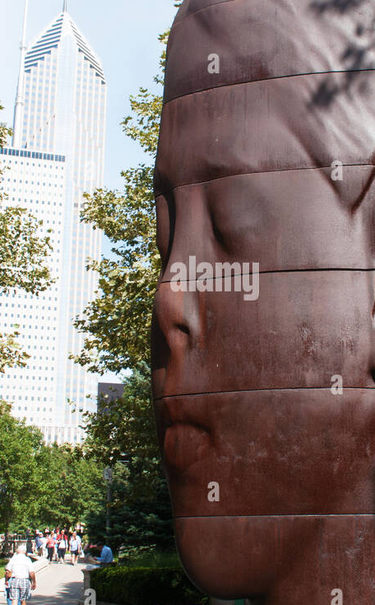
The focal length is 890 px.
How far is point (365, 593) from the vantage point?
263 inches

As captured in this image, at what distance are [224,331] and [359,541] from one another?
1.96 metres

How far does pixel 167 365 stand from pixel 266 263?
1251mm

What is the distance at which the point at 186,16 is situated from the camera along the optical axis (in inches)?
326

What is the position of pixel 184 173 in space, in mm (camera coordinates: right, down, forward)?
(-24, -1130, 7840)

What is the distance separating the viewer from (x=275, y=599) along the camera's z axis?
22.6ft

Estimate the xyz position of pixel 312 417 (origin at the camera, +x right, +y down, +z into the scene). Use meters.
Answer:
(0.97, 0.90, 6.92)

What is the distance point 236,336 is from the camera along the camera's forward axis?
286 inches

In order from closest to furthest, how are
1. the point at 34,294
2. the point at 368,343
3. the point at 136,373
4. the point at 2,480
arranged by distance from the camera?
the point at 368,343 < the point at 34,294 < the point at 136,373 < the point at 2,480

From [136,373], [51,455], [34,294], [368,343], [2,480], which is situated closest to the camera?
[368,343]

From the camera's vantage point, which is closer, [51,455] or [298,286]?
[298,286]

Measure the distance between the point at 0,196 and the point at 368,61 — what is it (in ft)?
62.0

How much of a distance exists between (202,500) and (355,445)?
4.36 ft

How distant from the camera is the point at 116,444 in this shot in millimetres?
22605

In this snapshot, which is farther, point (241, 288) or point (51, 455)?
point (51, 455)

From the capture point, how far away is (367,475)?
6830 millimetres

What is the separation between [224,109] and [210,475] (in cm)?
310

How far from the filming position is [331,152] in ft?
23.8

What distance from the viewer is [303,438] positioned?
6.91 meters

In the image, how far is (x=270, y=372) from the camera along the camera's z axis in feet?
23.3

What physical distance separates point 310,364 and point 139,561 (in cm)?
2013

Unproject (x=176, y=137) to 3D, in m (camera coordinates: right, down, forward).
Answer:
(-0.10, -1.46, 7.98)

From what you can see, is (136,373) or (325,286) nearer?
(325,286)
